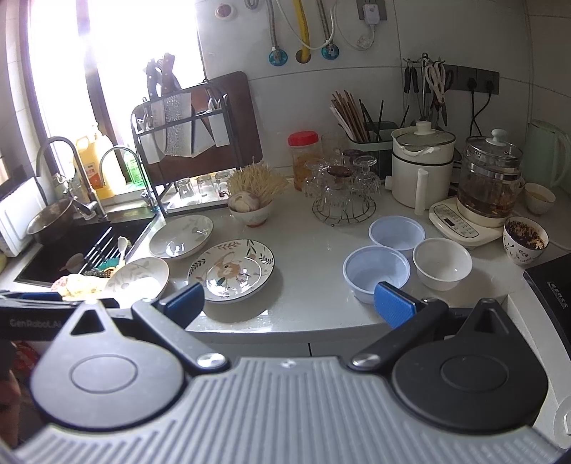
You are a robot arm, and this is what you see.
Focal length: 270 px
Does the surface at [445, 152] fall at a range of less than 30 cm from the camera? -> no
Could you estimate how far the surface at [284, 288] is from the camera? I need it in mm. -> 489 mm, roughly.
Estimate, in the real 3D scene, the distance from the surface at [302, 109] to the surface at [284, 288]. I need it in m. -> That's roughly 0.554 m.
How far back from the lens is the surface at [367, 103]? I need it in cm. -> I'd estimate 74.6 cm.
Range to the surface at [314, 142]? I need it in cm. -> Depth: 74.4 cm.
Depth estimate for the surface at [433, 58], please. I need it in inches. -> 25.2 in.
